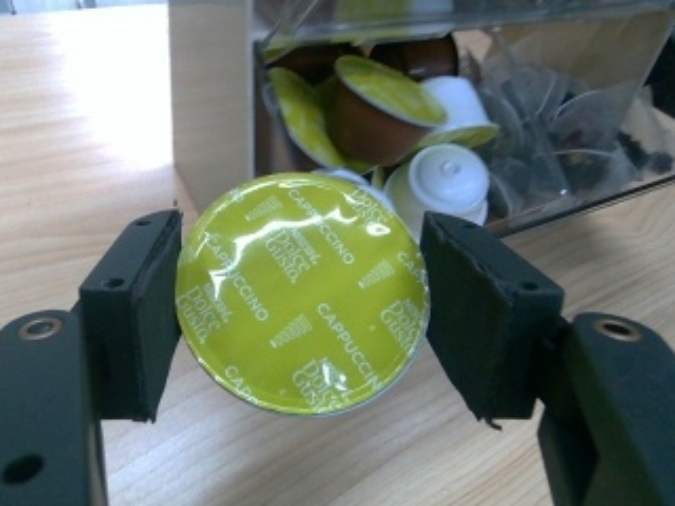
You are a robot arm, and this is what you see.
[INFO] width (the yellow-green cappuccino capsule): 4.9cm
[INFO] the yellow-green cappuccino capsule depth estimate: 8.6cm
